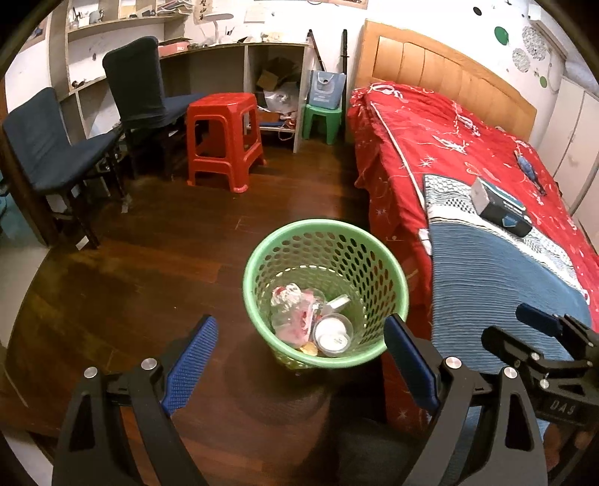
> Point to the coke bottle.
I can't find the coke bottle in this picture.
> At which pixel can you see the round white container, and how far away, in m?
column 331, row 335, 0.478 meters
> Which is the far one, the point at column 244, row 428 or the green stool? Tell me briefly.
I think the green stool.
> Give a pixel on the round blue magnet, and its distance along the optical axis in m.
I don't see a round blue magnet.
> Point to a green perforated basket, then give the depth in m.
column 321, row 224, 0.427 meters
